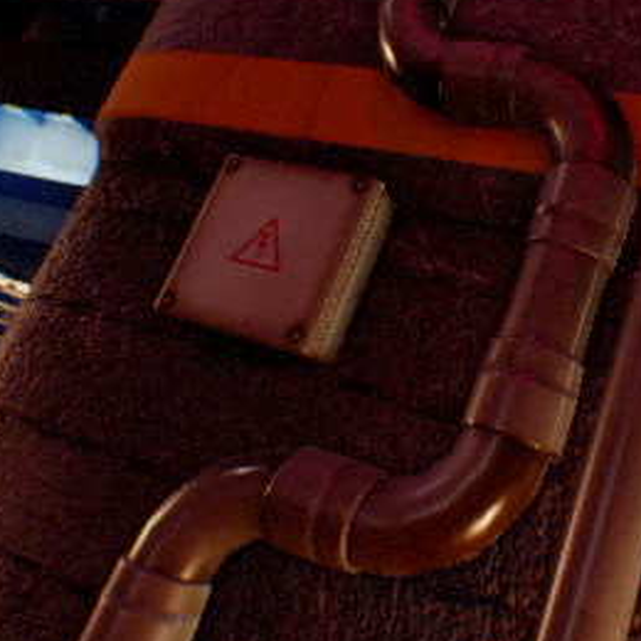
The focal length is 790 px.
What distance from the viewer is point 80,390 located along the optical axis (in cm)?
296

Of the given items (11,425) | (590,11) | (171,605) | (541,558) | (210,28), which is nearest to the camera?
(541,558)

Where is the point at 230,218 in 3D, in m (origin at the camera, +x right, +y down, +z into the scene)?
(-0.27, -0.34, 2.67)

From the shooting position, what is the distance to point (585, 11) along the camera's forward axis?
242cm

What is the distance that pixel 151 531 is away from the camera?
7.24 feet

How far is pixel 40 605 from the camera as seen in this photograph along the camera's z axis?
2.71 metres

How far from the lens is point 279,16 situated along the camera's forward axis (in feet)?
10.2

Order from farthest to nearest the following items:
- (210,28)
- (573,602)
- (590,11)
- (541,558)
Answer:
(210,28) > (590,11) > (541,558) > (573,602)

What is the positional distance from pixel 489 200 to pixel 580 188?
20.1 inches

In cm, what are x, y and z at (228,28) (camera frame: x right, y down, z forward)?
(-35, -117, 323)

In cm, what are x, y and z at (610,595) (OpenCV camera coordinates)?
(60, 57, 158)

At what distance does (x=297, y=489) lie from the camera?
201cm

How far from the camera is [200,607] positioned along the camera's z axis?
7.26ft

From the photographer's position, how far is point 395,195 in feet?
8.51

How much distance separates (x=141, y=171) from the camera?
10.6 feet

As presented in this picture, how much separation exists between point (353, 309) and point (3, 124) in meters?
20.6

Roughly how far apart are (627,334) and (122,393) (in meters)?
1.76

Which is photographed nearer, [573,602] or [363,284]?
[573,602]

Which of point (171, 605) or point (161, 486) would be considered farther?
point (161, 486)

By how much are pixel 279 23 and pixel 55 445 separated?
5.63ft

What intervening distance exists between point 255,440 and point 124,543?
0.50 meters

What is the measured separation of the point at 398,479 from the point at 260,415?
0.70 meters

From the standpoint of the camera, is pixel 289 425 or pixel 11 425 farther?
pixel 11 425
